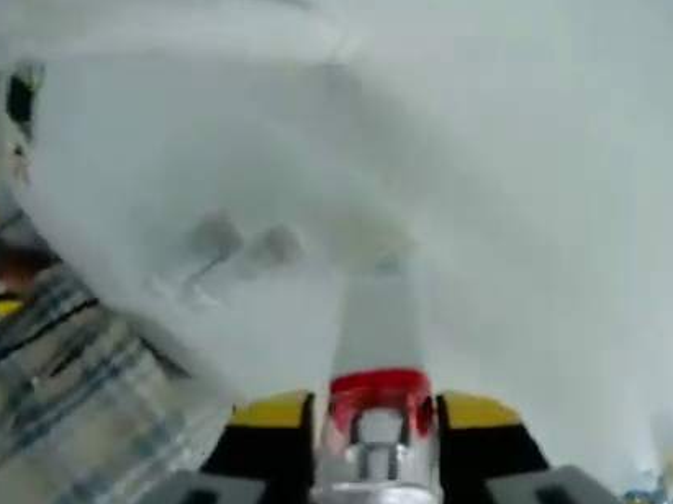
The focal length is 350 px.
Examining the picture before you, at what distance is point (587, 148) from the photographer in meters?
0.156

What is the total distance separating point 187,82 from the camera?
8.15 inches

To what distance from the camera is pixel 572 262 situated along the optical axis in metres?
0.193

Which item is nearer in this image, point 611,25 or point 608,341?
point 611,25

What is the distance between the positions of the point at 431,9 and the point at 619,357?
313 mm

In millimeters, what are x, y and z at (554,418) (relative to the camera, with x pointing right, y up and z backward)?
(220, -177, -272)

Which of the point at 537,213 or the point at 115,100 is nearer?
the point at 537,213

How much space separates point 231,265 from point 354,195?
0.102 metres

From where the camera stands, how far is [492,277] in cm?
21.6

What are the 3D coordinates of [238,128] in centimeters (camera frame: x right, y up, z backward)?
(-6.8, 8.2, -21.4)

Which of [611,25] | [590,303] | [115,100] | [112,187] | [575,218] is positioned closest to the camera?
[611,25]

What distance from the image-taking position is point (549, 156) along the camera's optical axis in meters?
0.167

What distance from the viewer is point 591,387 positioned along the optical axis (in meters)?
0.241

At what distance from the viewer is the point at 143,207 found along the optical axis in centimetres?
27.5

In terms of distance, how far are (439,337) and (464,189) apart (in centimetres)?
12.2

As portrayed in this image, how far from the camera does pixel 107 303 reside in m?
0.380

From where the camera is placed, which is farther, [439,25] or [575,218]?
[575,218]

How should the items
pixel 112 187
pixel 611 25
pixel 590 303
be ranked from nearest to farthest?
1. pixel 611 25
2. pixel 590 303
3. pixel 112 187

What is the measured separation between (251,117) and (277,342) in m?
0.198

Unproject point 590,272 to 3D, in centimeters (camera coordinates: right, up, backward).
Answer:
(17.6, -1.6, -19.2)

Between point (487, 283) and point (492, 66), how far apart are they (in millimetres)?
143

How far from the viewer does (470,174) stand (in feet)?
0.617

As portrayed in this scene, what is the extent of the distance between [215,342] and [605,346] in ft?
1.223
